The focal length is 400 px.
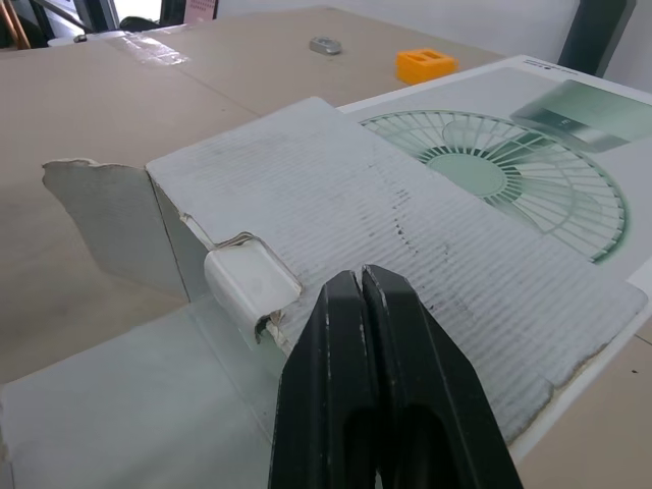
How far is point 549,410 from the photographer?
84 millimetres

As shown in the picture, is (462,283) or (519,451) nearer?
(519,451)

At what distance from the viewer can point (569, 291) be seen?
107mm

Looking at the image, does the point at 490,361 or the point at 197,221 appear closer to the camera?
the point at 490,361

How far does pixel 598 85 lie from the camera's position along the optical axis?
0.217 meters

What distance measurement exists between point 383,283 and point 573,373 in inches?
1.89

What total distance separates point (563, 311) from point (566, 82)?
17.9 centimetres

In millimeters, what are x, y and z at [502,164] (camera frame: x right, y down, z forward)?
(69, -33, 156)

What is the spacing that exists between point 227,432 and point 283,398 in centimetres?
10.7

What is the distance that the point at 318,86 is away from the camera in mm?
425

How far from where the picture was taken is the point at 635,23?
53.6cm

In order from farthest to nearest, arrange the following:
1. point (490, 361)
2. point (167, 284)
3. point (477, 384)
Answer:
point (167, 284), point (490, 361), point (477, 384)

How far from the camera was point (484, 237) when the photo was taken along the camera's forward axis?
123 mm

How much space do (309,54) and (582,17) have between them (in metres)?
0.392

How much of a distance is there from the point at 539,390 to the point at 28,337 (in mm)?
211

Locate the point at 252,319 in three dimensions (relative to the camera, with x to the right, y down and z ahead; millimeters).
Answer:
(-18, 17, 99)

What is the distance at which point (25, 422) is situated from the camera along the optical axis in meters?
0.156

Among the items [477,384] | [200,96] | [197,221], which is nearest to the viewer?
[477,384]

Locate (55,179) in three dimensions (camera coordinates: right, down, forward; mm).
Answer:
(-113, -29, 165)

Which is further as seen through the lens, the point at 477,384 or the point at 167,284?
the point at 167,284

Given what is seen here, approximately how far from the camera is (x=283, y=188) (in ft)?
0.456

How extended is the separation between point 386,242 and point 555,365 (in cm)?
5.4

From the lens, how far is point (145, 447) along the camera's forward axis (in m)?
0.150
